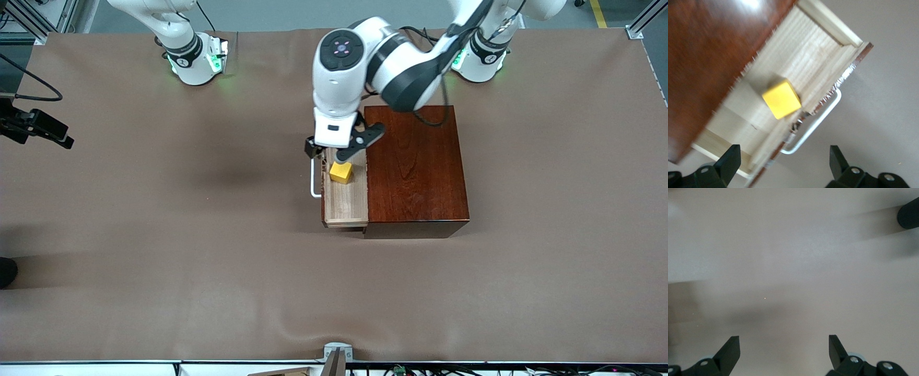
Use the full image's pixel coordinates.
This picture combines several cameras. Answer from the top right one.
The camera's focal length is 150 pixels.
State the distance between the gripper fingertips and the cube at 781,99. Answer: 0.111 m
